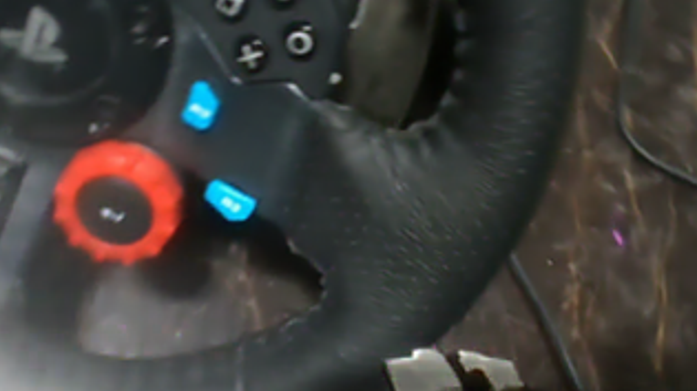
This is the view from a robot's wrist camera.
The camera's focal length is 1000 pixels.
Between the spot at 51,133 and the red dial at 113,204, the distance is 2.6 centimeters.
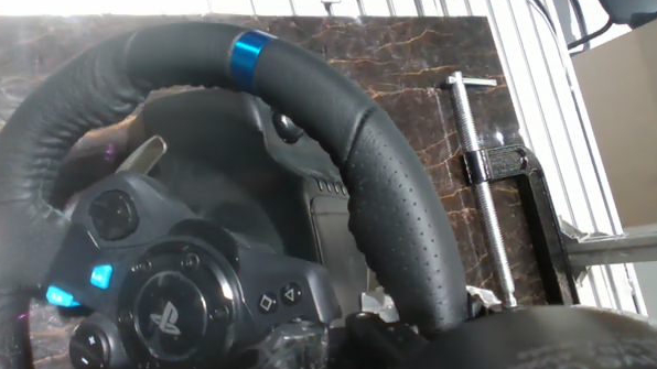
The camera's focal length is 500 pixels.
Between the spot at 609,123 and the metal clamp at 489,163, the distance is 140.1 centimeters.
